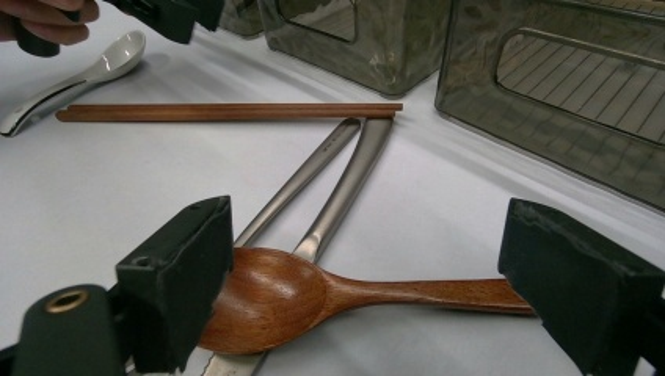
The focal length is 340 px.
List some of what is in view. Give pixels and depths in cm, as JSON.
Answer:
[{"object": "wooden spoon", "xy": [275, 298], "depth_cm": 12.5}, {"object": "white ceramic spoon", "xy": [101, 66], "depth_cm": 29.3}]

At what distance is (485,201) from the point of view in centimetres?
16.7

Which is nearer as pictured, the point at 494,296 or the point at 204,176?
the point at 494,296

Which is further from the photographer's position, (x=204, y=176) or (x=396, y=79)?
(x=396, y=79)

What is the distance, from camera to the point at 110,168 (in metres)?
0.215

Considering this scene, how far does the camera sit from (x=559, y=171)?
0.577 ft

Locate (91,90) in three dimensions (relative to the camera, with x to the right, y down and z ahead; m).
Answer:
(-0.206, -0.084, 0.289)

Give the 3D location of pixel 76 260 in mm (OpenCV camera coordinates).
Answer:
(-127, 36, 168)

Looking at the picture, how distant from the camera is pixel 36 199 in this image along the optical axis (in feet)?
0.664

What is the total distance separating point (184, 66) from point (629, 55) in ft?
1.005

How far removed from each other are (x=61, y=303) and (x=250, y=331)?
2.77 inches

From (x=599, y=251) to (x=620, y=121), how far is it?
7.13 inches

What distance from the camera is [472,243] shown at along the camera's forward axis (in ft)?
0.497

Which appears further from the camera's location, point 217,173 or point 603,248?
point 217,173

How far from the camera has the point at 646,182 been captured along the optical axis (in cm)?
15.1

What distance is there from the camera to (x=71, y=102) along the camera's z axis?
0.278 metres

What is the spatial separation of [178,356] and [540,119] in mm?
182

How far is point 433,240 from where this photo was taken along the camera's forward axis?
155 millimetres
